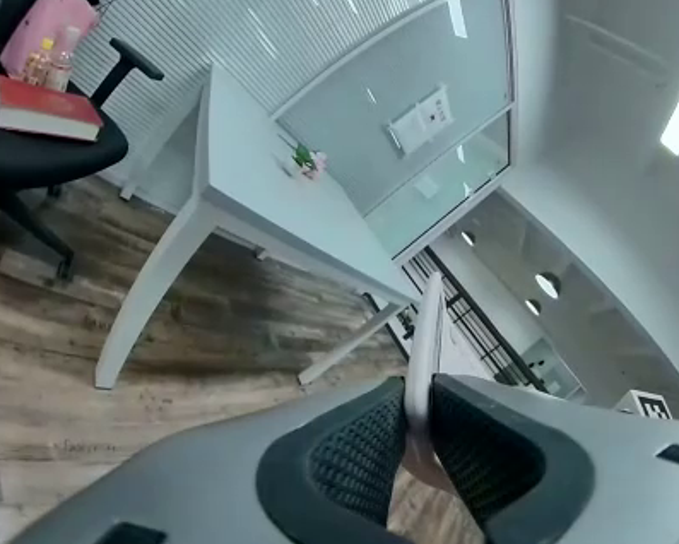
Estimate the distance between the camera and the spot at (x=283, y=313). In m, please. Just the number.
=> 1.72
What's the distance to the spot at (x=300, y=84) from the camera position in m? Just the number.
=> 1.17
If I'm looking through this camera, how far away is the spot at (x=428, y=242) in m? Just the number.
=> 2.95
